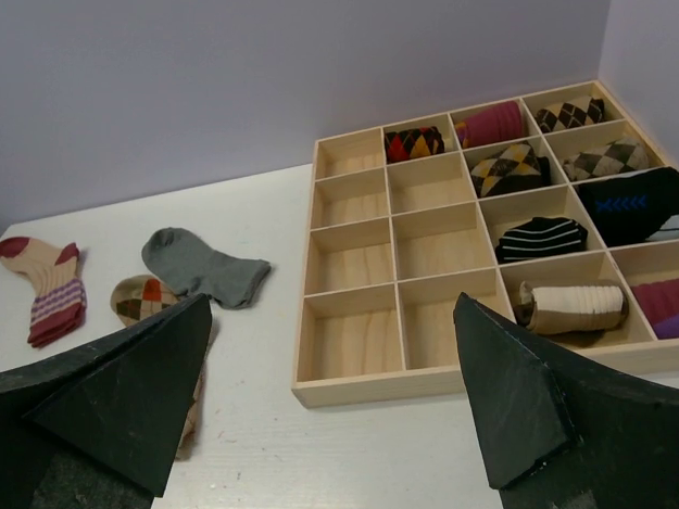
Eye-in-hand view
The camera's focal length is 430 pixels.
- lens-to-point 344,210 distance: 0.65 metres
- lens-to-point 135,247 distance: 0.73 metres
- lens-to-point 498,449 distance: 0.11 metres
